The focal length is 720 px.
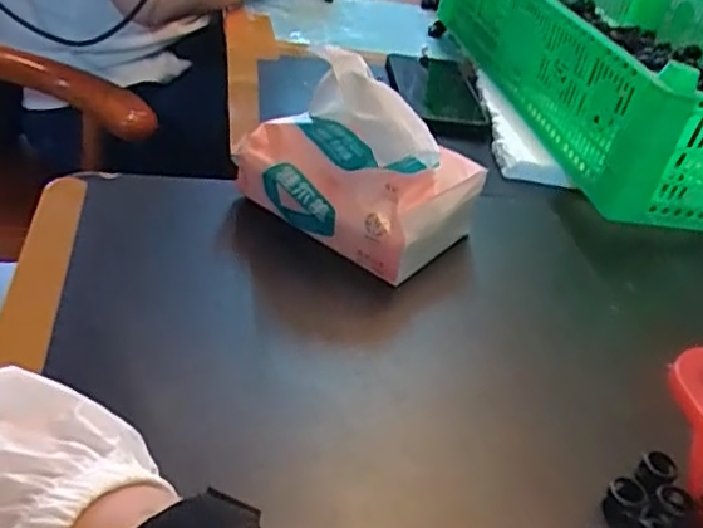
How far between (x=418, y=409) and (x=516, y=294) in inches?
5.12

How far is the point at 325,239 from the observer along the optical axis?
1.456 ft

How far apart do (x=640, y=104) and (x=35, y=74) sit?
59.6cm

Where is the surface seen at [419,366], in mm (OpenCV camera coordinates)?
(37, 55, 385)

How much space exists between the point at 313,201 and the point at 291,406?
0.464 feet

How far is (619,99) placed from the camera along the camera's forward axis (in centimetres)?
52.0

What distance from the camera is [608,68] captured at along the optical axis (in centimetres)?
53.7

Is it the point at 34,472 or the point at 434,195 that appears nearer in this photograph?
the point at 34,472

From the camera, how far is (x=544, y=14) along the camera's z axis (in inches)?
24.70

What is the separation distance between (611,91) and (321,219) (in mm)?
251

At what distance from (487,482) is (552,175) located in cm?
31.1

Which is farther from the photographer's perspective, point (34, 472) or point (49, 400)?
point (49, 400)

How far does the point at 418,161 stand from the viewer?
434 millimetres

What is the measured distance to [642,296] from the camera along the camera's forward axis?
19.22 inches

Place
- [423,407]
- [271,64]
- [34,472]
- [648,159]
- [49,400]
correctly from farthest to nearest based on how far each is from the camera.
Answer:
[271,64] > [648,159] > [423,407] > [49,400] > [34,472]

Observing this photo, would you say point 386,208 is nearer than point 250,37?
Yes

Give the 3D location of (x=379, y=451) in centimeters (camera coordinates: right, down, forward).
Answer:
(1.3, 8.7, 33.1)

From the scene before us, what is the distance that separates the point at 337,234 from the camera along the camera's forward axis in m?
0.438

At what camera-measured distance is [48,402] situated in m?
0.250

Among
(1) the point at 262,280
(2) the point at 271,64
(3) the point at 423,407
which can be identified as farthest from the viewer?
(2) the point at 271,64

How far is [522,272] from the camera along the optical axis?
0.479m

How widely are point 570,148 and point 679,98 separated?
0.121 meters

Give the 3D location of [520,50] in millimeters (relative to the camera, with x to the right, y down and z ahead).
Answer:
(158, -199, 673)
